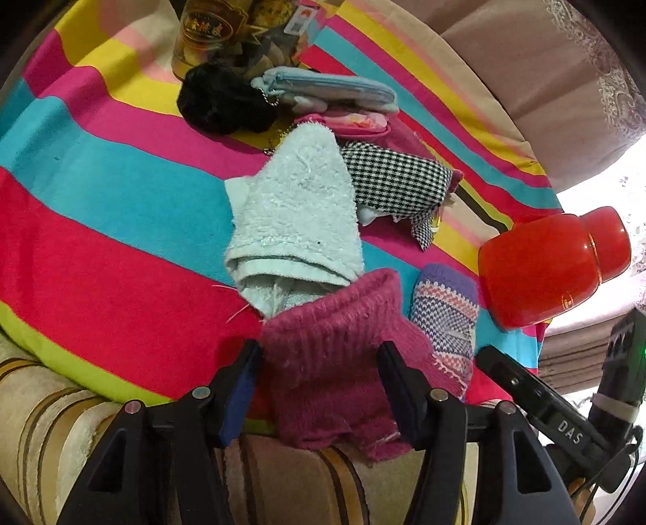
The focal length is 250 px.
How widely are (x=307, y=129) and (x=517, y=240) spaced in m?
0.277

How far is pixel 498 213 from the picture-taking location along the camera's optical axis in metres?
0.411

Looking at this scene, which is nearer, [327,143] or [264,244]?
[264,244]

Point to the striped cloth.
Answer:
(101, 226)

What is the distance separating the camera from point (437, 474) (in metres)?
0.041

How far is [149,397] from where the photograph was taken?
8.9 centimetres

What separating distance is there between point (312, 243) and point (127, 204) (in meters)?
0.111

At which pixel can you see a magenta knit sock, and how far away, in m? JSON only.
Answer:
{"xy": [335, 364], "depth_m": 0.107}

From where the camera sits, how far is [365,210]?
0.160 m

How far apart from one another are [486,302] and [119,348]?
0.356 m

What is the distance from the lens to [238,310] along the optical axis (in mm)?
126

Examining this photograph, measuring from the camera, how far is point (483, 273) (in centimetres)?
26.9

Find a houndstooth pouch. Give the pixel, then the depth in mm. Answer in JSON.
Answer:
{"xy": [396, 182], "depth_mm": 146}

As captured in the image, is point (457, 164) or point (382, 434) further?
point (457, 164)

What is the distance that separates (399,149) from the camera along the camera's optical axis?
21.9 centimetres

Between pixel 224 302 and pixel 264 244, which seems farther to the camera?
pixel 224 302

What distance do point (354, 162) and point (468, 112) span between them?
478 mm

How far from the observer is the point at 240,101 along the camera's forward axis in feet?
0.418

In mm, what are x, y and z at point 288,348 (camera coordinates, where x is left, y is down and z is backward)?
(12, 28, -97)

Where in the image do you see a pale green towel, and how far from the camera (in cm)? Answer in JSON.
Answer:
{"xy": [295, 218], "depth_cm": 10.6}

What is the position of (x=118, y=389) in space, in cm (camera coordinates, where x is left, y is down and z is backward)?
(9.7, 5.4, -8.2)
